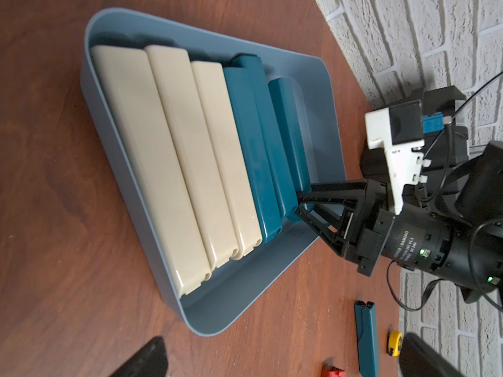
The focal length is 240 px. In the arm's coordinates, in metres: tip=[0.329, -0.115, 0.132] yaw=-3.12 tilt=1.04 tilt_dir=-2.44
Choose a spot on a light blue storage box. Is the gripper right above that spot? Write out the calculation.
Light blue storage box: at (211, 307)
Going straight down, the gripper lands at: (171, 302)
Offset right in the image ≈ 0.037 m
Offset up in the image ≈ -0.013 m
Image right, in the arm's axes = (cos(yaw), sin(yaw)) = (cos(-3.12), sin(-3.12)) = (-1.000, -0.022)
Image up, in the arm's axes = (-sin(yaw), cos(yaw)) = (0.022, -1.000)
Move = offset right × image right + offset up × image up = 0.037 × (-1.000, -0.022) + (-0.013) × (0.022, -1.000) = (-0.037, 0.012) m
Goal = tip + move = (0.329, -0.115) + (-0.037, 0.012) = (0.292, -0.103) m
Distance to move = √((-0.037)² + 0.012²) = 0.039 m
Lined up (within 0.02 m)? 0.039 ≥ 0.02, so no
